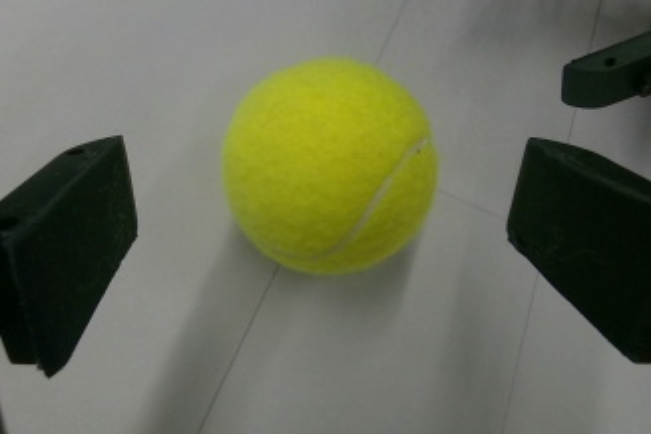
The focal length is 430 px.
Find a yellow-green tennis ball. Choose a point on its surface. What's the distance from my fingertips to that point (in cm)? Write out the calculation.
Where the fingertips would meet: at (313, 176), depth ≈ 10.8 cm
Yellow-green tennis ball: at (331, 166), depth ≈ 10.8 cm
Ahead = object depth − fingertip depth = 10.8 − 10.8 = 0.0 cm
Right of the fingertips ≈ 0.5 cm
Down from the fingertips ≈ -0.3 cm
Straight-line distance = √(ahead² + right² + down²) = √(0.0² + 0.5² + (-0.3)²) = 0.6 cm
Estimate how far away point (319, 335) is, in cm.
15.1
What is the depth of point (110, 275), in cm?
8.5
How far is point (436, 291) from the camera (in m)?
0.162
